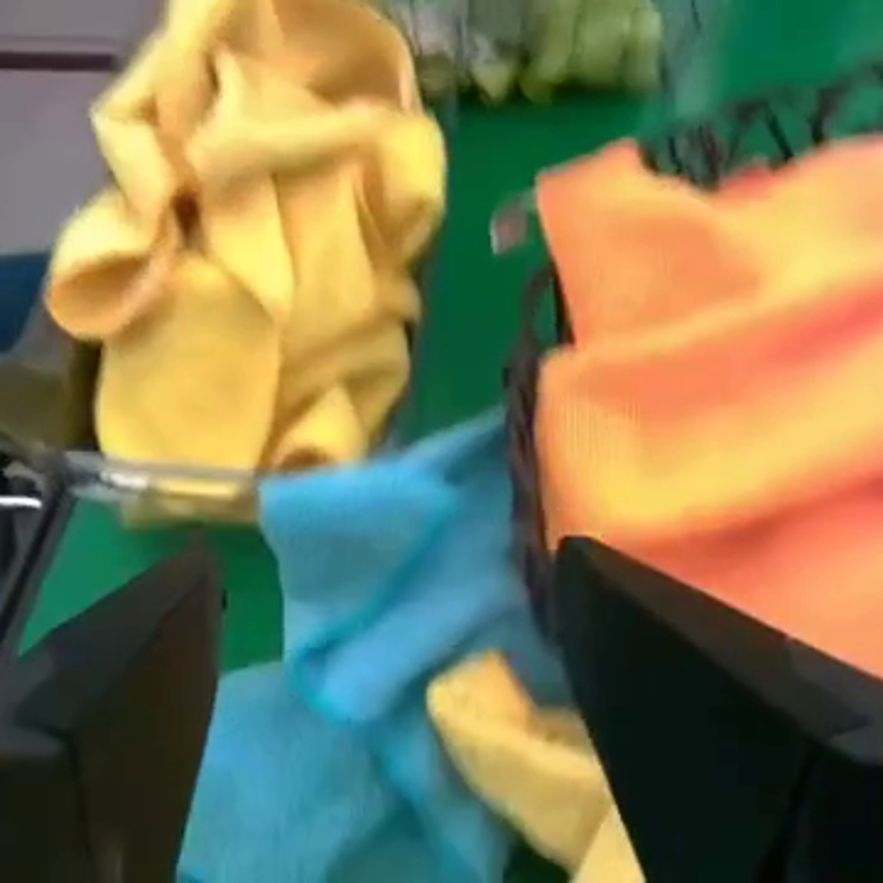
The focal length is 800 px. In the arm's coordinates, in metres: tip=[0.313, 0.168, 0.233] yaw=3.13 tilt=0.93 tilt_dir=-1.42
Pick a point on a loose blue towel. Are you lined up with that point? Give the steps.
Loose blue towel: at (364, 577)
Going straight down, the gripper lands at: (466, 782)
Offset right in the image ≈ -0.025 m
Offset up in the image ≈ 0.055 m
Image right, in the arm's axes = (cos(yaw), sin(yaw)) = (cos(3.13), sin(3.13)) = (-1.000, 0.012)
Image up, in the arm's axes = (-sin(yaw), cos(yaw)) = (-0.012, -1.000)
Move = offset right × image right + offset up × image up = -0.025 × (-1.000, 0.012) + 0.055 × (-0.012, -1.000) = (0.024, -0.055) m
Target = tip + move = (0.313, 0.168) + (0.024, -0.055) = (0.337, 0.113) m
Length of the move = √(0.024² + (-0.055)²) = 0.060 m
Lined up (within 0.02 m)? 0.060 ≥ 0.02, so no
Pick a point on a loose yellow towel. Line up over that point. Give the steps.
Loose yellow towel: at (523, 739)
Going straight down, the gripper lands at: (466, 782)
Offset right in the image ≈ 0.019 m
Offset up in the image ≈ 0.010 m
Image right, in the arm's axes = (cos(yaw), sin(yaw)) = (cos(3.13), sin(3.13)) = (-1.000, 0.012)
Image up, in the arm's axes = (-sin(yaw), cos(yaw)) = (-0.012, -1.000)
Move = offset right × image right + offset up × image up = 0.019 × (-1.000, 0.012) + 0.010 × (-0.012, -1.000) = (-0.019, -0.010) m
Target = tip + move = (0.313, 0.168) + (-0.019, -0.010) = (0.294, 0.158) m
Length of the move = √((-0.019)² + (-0.010)²) = 0.021 m
Lined up already (within 0.02 m)? 0.021 ≥ 0.02, so no
